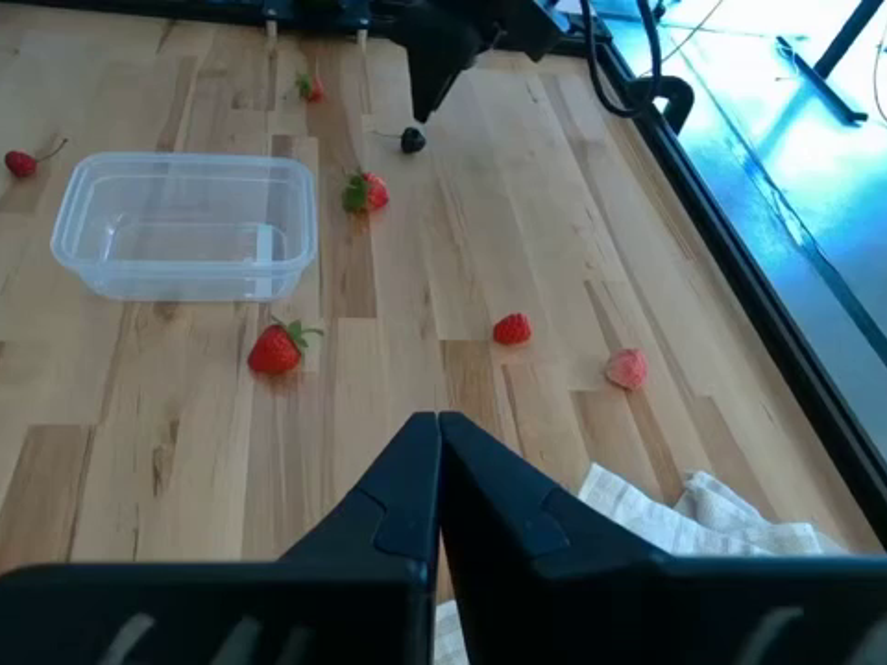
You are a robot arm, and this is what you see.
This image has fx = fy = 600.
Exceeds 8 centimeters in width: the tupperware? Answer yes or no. Yes.
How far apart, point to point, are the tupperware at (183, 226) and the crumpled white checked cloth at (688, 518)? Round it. 42 centimeters.
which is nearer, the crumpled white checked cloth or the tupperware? The crumpled white checked cloth.
